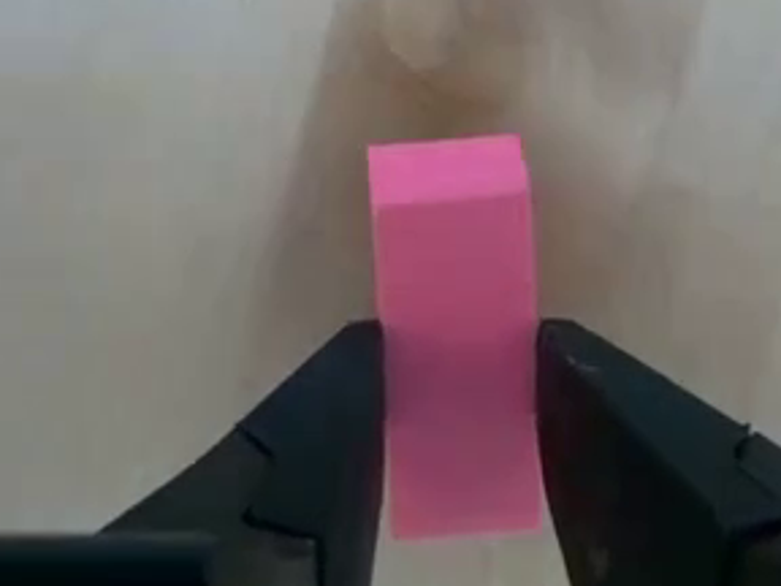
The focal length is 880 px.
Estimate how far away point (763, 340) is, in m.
0.117
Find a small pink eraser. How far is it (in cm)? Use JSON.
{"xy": [454, 310], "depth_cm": 10.4}
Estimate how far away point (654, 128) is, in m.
0.114
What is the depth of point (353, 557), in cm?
8.3
